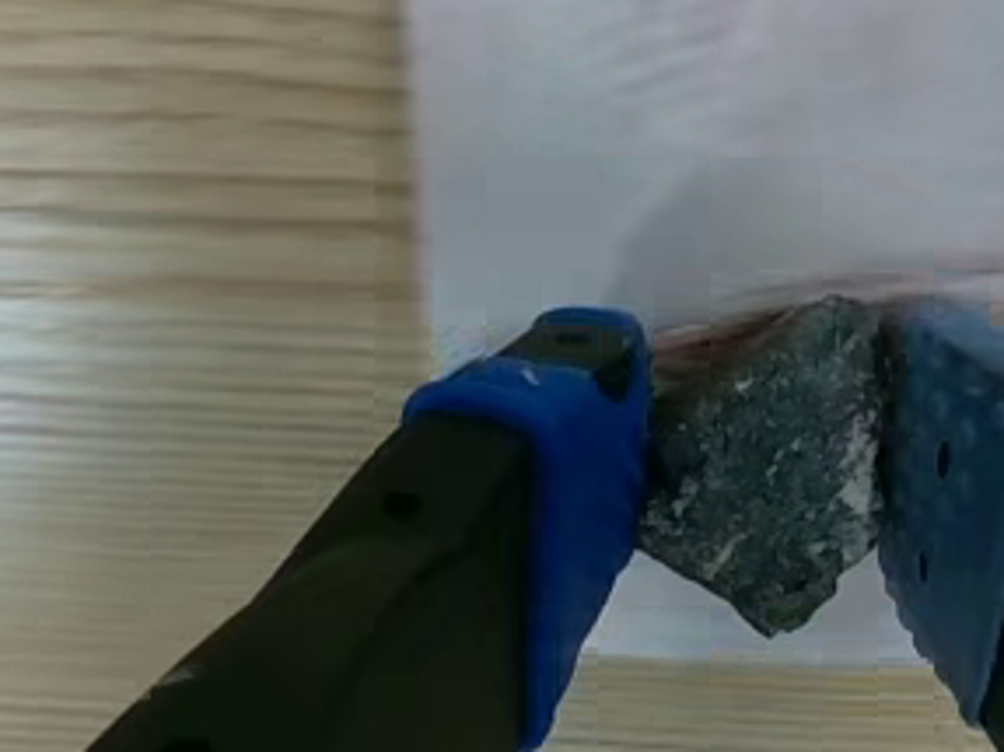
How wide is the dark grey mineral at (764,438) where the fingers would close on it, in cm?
2.1 cm
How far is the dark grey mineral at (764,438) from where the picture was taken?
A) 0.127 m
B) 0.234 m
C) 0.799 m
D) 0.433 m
A) 0.127 m
